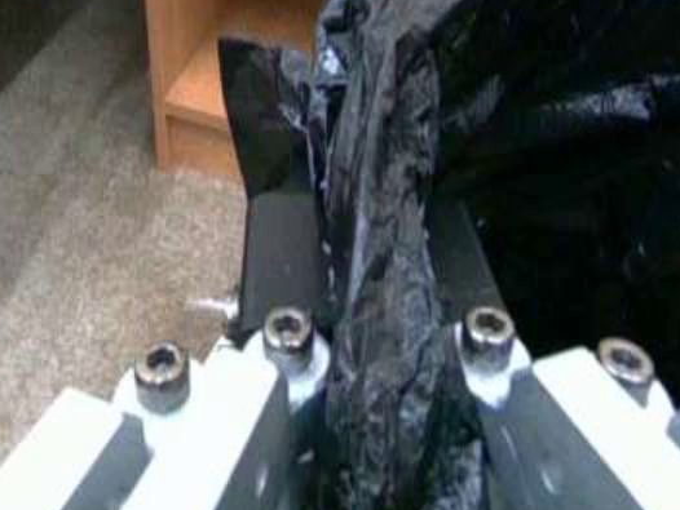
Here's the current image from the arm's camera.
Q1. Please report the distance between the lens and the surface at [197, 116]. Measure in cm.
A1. Close to 61.6 cm.

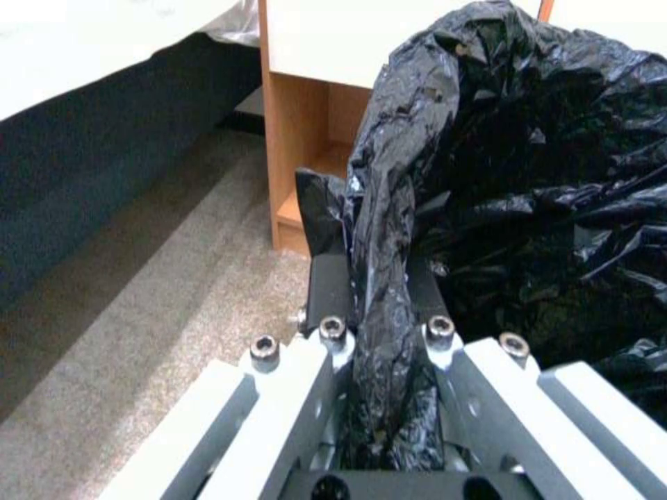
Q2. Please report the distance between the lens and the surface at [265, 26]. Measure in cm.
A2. Close to 49.9 cm.

